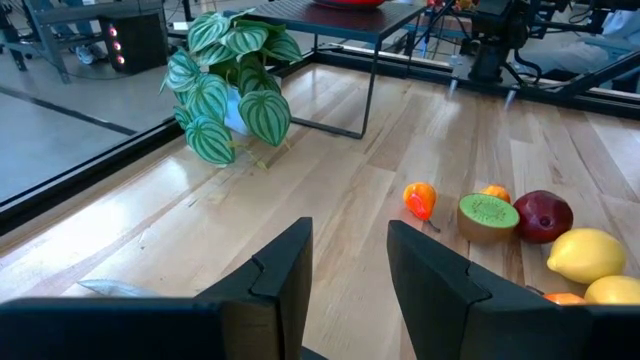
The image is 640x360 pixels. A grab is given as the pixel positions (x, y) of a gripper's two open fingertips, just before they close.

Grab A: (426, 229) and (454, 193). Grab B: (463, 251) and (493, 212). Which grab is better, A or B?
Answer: B

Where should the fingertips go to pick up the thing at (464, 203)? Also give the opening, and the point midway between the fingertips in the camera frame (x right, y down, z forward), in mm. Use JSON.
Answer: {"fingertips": [[442, 214], [519, 247]], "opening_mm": 71, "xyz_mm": [146, 44, 299]}

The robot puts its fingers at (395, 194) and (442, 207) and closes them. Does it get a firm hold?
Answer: Yes

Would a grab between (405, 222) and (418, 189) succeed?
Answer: Yes

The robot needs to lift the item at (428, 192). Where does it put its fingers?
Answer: [[391, 206], [442, 201]]

